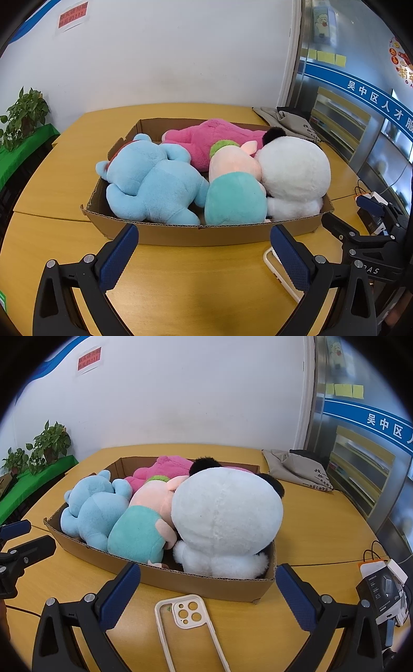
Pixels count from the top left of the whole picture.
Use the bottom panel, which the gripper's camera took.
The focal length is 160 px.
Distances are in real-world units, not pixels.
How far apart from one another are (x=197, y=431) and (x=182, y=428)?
0.097 m

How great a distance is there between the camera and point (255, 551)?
19.0 cm

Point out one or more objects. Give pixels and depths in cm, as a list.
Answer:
- phone case (189, 617): 19.6 cm

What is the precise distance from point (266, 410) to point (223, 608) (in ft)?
3.216

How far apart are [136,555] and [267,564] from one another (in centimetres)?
18.4

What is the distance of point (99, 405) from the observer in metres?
0.794

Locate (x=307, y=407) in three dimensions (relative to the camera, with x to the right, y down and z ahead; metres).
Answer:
(0.620, -0.612, 0.727)

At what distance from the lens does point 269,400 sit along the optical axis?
0.759 metres

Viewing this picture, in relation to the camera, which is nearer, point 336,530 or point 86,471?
point 336,530

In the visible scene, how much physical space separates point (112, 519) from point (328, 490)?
753mm

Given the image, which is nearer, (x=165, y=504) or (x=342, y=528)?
(x=165, y=504)

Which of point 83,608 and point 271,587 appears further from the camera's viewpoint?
point 271,587

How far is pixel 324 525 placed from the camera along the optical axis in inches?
14.94

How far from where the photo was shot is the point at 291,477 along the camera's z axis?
58.1 centimetres

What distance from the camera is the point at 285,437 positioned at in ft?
2.876

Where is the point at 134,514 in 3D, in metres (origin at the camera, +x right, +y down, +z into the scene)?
(-0.108, 0.014, 0.226)

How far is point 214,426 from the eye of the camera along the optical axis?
0.890 meters

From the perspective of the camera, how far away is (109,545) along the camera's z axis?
0.703 ft
